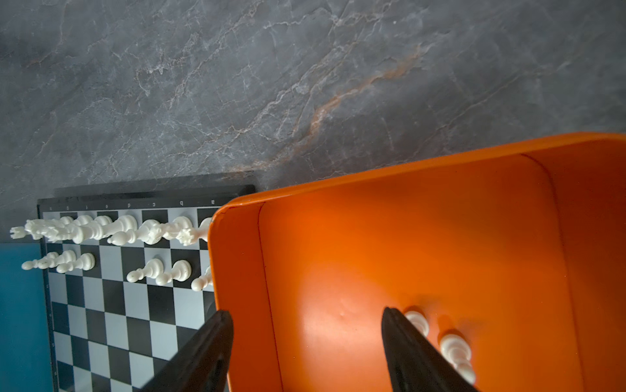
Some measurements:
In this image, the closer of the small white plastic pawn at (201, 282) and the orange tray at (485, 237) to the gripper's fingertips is the small white plastic pawn.
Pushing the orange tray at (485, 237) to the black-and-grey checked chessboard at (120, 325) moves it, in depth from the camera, farther
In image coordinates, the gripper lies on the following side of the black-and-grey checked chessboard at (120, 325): right.
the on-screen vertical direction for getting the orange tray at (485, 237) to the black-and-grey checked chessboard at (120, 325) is down
